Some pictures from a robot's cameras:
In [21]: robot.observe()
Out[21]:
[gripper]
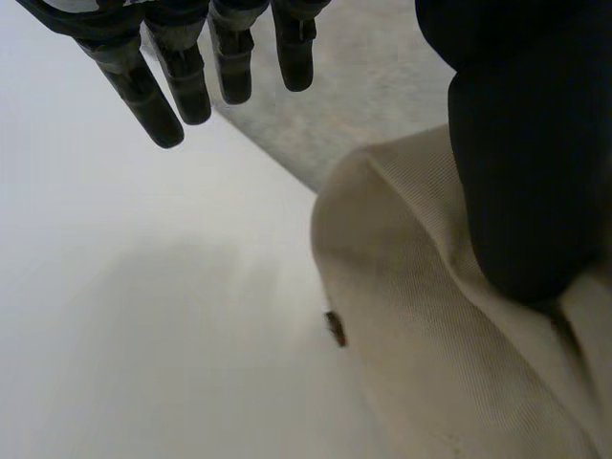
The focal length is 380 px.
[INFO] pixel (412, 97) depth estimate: 48.3 centimetres
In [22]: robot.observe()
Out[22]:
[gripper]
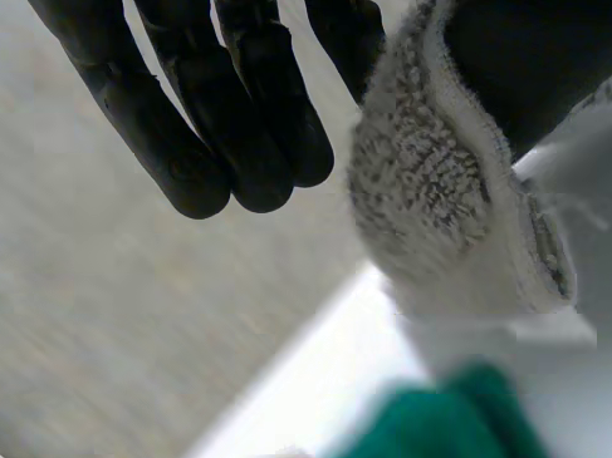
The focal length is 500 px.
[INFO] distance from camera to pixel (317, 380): 55.3 centimetres
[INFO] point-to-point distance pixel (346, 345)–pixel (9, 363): 36.4 centimetres
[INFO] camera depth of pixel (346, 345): 56.1 centimetres
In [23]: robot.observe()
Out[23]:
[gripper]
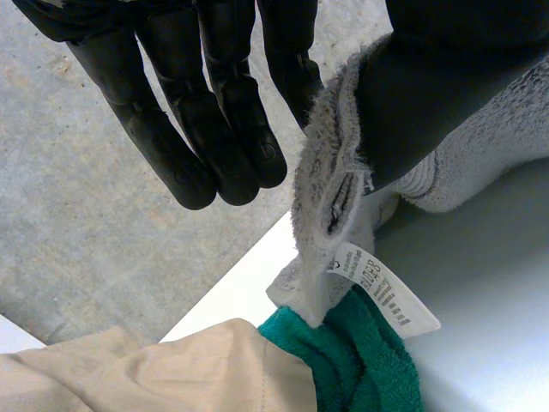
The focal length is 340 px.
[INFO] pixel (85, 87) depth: 50.7 centimetres
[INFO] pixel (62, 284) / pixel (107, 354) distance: 32.8 centimetres
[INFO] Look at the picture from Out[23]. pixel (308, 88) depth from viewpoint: 14.6 centimetres
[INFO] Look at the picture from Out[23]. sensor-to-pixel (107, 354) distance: 27.6 centimetres
